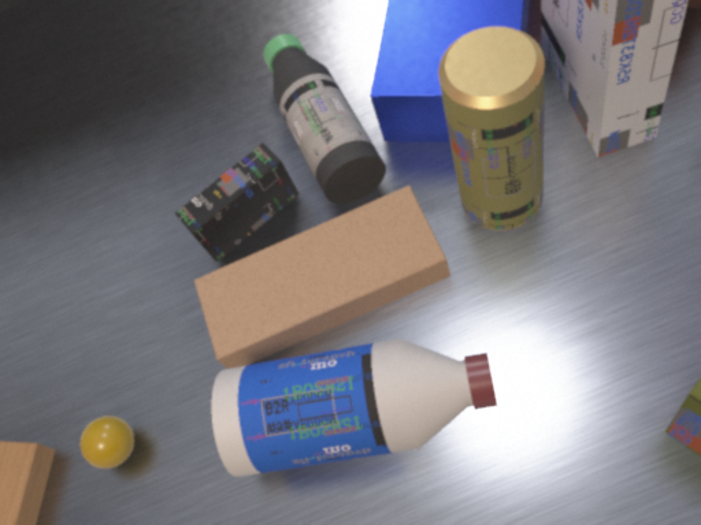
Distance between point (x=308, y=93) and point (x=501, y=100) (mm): 180
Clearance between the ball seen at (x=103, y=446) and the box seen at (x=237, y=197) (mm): 121
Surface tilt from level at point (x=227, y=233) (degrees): 90
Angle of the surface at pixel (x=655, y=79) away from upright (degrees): 0
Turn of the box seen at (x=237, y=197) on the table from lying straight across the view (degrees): 39
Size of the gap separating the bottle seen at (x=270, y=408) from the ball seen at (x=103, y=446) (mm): 71
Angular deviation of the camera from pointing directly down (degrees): 29
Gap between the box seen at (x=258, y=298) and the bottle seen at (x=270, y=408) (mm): 14
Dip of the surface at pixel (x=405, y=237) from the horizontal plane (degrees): 0
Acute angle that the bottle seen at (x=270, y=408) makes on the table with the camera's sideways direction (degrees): 6
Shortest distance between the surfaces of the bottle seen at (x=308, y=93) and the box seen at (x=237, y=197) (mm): 15
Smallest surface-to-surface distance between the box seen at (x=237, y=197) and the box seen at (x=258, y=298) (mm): 22
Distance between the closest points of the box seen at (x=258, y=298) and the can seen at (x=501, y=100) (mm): 26
